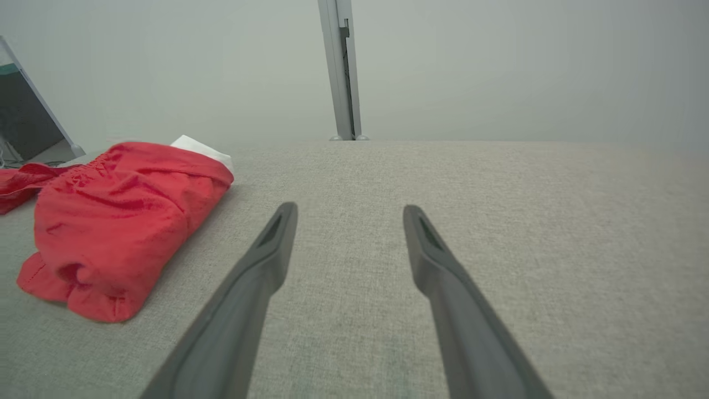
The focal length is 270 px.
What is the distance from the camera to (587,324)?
15.1 cm

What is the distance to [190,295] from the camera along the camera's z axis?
7.63 inches

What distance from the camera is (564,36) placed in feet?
1.564

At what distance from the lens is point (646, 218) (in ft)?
0.693

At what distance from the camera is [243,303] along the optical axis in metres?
0.067

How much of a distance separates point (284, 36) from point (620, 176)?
24.53 inches

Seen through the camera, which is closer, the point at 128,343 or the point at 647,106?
the point at 128,343

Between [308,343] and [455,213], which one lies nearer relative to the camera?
[308,343]

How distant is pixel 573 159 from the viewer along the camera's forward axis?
11.84 inches

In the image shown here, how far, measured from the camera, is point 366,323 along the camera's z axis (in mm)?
166

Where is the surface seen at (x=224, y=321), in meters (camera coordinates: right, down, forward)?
(-0.030, 0.029, 0.062)

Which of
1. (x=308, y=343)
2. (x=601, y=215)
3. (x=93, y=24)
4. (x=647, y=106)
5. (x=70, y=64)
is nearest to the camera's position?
(x=308, y=343)

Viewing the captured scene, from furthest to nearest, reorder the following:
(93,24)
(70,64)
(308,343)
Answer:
(70,64) > (93,24) > (308,343)

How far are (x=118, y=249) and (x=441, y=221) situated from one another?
0.245 metres

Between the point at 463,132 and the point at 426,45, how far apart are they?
0.204 meters

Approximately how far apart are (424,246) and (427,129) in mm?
598

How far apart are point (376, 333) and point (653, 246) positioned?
215mm

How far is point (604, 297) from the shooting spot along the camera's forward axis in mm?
162

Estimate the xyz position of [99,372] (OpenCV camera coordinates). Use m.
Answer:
(-0.157, 0.110, 0.158)

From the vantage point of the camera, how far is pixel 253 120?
0.717 m

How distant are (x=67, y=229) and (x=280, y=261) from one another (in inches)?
9.33

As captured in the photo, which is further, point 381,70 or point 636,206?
point 381,70

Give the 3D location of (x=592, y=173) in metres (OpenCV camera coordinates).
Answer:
(0.248, -0.023, 0.272)
